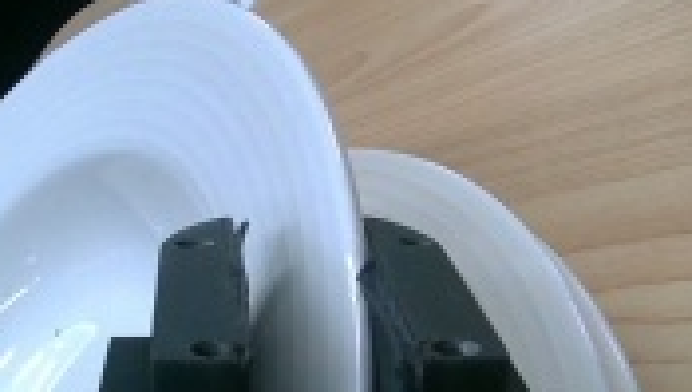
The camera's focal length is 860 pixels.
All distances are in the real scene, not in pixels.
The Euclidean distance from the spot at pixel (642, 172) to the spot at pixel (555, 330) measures 101 mm.
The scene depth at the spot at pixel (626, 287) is 184 mm.
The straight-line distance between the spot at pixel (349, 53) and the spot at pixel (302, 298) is 245 mm.
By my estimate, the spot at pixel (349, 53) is 332 mm from the camera.
